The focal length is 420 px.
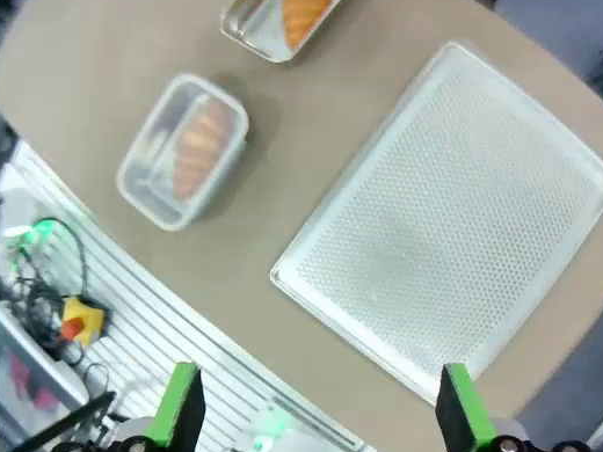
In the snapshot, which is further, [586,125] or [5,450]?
[5,450]

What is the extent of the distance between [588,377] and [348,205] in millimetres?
1366

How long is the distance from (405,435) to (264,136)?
0.470 meters

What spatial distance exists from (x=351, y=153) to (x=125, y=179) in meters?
0.315

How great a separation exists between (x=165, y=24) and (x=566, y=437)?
5.993ft

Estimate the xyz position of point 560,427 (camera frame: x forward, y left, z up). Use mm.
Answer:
(1267, -1001, -770)

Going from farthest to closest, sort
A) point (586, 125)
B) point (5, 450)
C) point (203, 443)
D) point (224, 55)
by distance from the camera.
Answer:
point (5, 450), point (203, 443), point (224, 55), point (586, 125)

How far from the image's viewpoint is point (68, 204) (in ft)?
2.651

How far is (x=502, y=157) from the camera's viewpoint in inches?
19.71

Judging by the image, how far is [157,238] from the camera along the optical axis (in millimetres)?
609

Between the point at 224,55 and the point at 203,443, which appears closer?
the point at 224,55

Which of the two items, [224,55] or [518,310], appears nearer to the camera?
[518,310]

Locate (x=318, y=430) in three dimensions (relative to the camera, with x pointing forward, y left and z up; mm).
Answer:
(704, -28, -374)

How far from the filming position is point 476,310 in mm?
513

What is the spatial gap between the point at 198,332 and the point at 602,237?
2.284 ft

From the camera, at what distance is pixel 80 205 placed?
0.801m

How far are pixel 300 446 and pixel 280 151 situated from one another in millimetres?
497

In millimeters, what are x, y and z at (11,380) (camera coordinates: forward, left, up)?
(798, 715, -361)

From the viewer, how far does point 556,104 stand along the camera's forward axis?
48.0cm

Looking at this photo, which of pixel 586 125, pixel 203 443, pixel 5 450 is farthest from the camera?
pixel 5 450

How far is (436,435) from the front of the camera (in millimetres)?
529

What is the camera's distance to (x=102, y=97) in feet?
2.055

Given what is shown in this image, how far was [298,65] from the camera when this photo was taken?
1.817 feet
